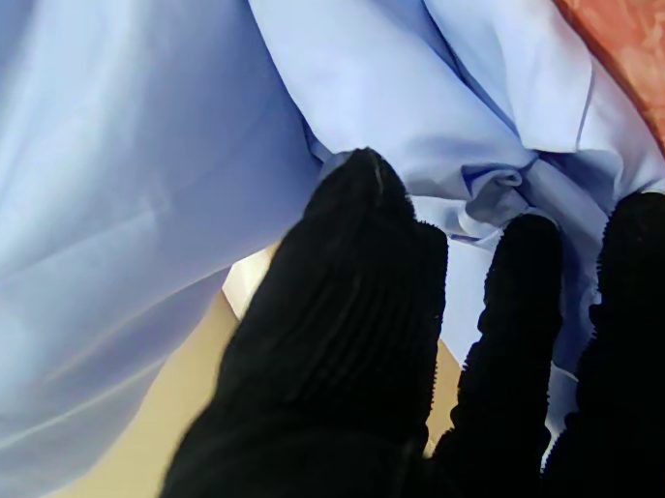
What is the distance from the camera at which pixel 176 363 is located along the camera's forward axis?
0.494 m

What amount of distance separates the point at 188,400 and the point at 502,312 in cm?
40.4

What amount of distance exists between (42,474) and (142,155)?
0.390ft

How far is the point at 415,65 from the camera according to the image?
0.131 meters

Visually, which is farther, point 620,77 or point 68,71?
point 68,71

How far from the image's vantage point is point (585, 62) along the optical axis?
0.105m

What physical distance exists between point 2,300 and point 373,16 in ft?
0.425

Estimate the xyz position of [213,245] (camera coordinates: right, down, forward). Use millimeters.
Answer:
(-36, -1, 178)

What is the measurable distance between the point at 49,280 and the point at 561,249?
14.3 cm

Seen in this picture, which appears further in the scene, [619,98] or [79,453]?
[79,453]

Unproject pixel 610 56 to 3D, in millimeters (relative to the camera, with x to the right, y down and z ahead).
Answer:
(61, -43, 107)

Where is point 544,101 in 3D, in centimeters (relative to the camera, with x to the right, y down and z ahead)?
(4.6, -3.3, 11.0)

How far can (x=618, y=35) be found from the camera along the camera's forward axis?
101mm

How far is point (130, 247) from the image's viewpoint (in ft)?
0.550

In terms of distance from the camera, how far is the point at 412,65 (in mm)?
131

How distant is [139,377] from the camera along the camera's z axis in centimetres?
19.9

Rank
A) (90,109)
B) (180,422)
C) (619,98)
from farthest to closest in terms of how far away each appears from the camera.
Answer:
(180,422), (90,109), (619,98)

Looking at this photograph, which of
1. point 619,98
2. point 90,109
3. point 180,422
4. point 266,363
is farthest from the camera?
point 180,422

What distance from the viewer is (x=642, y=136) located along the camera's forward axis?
4.02 inches

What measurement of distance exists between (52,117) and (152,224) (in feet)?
0.121

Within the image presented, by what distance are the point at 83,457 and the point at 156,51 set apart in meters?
0.141

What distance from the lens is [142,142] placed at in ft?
0.513

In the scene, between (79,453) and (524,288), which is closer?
(524,288)
